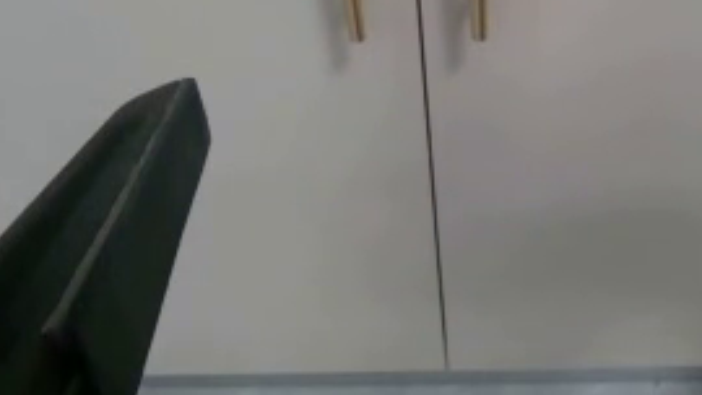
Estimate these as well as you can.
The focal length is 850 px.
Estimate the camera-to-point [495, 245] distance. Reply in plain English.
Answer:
It's 71.9 centimetres away.
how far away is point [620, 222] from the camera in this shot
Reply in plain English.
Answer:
About 68.9 centimetres from the camera.
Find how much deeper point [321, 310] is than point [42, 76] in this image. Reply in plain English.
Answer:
I'd say 18.9 centimetres.
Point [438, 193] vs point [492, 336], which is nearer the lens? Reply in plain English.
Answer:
Point [438, 193] is the nearer one.
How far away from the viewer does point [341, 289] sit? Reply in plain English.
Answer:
I'd say 77.9 centimetres.
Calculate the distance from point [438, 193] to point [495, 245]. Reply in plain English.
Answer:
Looks like 8.2 centimetres.
